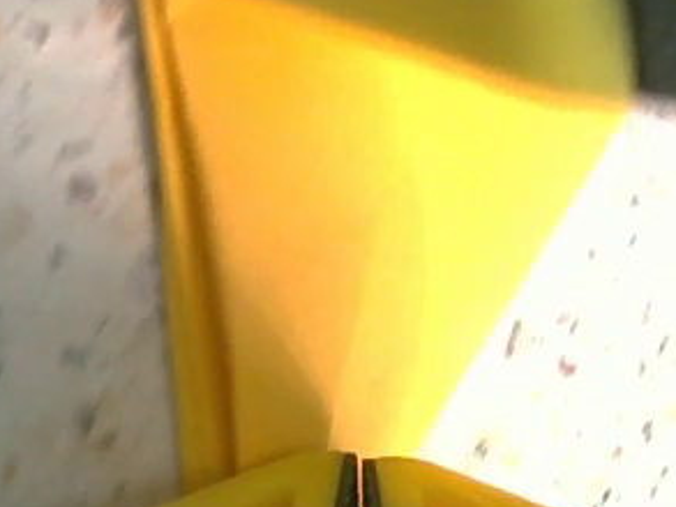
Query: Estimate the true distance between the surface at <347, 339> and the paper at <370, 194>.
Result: My estimate is 0.015m.
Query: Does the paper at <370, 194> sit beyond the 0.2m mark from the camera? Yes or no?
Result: No
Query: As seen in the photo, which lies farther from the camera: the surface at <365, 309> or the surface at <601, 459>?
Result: The surface at <601, 459> sits farther back.
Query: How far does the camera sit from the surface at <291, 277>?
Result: Its depth is about 0.090m.
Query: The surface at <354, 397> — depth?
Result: The surface at <354, 397> sits about 0.097m away.
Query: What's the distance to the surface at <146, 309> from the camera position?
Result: Maybe 0.082m.
